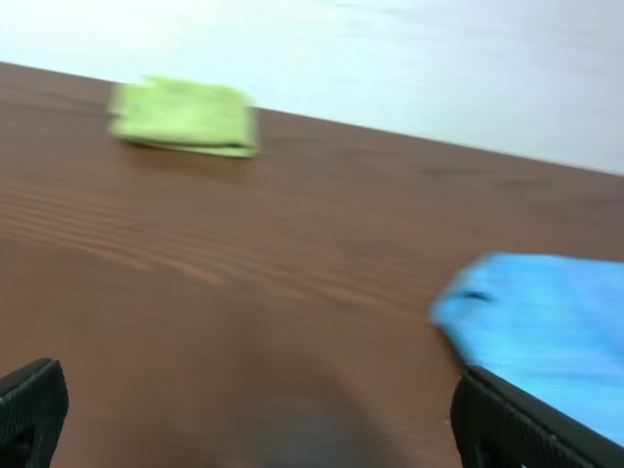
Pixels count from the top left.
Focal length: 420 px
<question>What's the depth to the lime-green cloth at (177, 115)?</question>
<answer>About 468 millimeters.</answer>
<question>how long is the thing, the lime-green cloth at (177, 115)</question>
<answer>About 165 millimeters.</answer>
